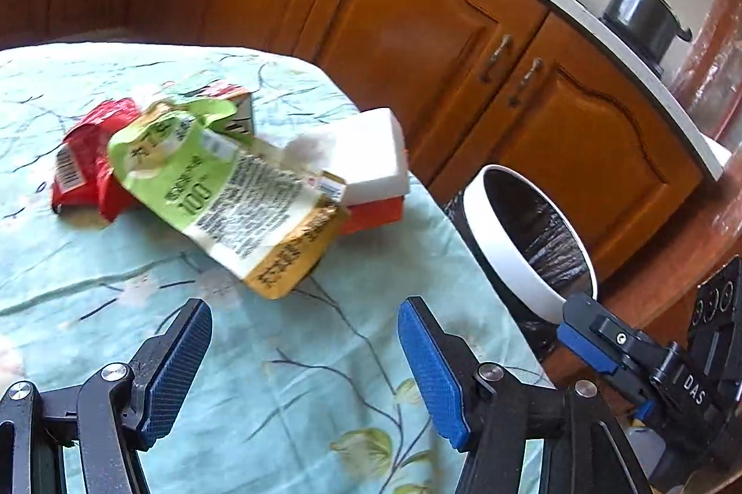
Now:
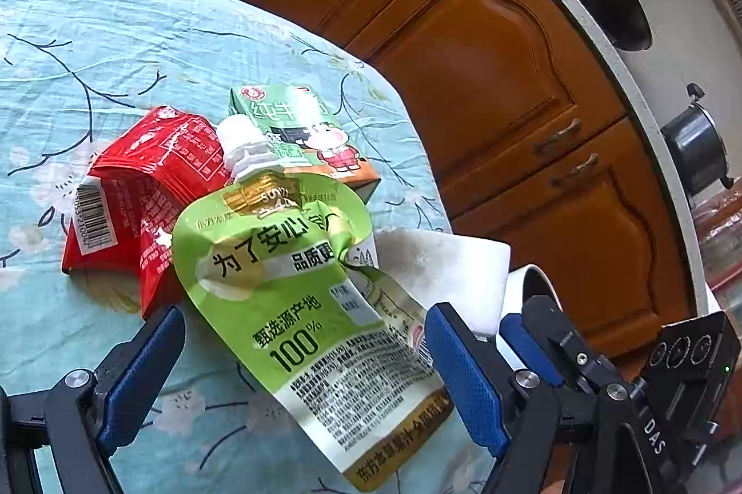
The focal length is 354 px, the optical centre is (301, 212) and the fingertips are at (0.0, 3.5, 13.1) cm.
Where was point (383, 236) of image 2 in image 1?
[290, 144]
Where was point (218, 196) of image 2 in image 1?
[134, 124]
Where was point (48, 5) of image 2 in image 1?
[22, 78]
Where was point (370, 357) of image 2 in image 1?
[251, 189]
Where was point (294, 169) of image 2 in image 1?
[186, 104]
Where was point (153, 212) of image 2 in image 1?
[102, 151]
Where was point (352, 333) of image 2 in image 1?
[229, 171]
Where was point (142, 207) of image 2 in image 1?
[96, 153]
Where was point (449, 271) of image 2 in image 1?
[341, 146]
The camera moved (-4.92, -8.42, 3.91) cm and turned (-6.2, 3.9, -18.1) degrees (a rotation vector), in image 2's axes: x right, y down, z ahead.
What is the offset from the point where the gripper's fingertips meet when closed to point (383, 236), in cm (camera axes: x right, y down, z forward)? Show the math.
In image 1: (290, 144)
Lens distortion: small
With the camera's turn undone = (290, 144) rotated by (6.2, -3.9, 18.1) degrees = (294, 100)
Parallax in y = 100 − 236 = -136 px
Pixels from centre = 100 − 212 = -112 px
Depth = (focal length × move down − pixels from centre × move ahead) ÷ parallax = (354 × (-8.42) − (-112) × 3.91) ÷ (-136) = (-2980.68 − (-437.92)) ÷ (-136) = -2542.76 ÷ (-136) = 18.7 cm
Right of the camera = (x − centre x) × depth ÷ focal length = (383 − 301) × 18.7 ÷ 354 = 4.3 cm
Down from the camera = (y − centre y) × depth ÷ focal length = (236 − 212) × 18.7 ÷ 354 = 1.3 cm
Offset = (right, down, depth) − fingertips = (4.3, 1.3, 18.7) − (0.0, 3.5, 13.1) = (4.3, -2.2, 5.6) cm
If I closed now, would that point be between the fingertips? no
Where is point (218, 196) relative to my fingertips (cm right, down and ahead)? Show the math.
In image 1: (134, 124)
Lens distortion: too large to triangulate
Estimated depth ≈ 11.4 cm
Right of the camera = (x − centre x) × depth ÷ focal length = (218 − 301) × 11.4 ÷ 354 = -2.7 cm
Down from the camera = (y − centre y) × depth ÷ focal length = (196 − 212) × 11.4 ÷ 354 = -0.5 cm
Offset = (right, down, depth) − fingertips = (-2.7, -0.5, 11.4) − (0.0, 3.5, 13.1) = (-2.7, -4.0, -1.7) cm
If I closed now, would that point be between the fingertips? no
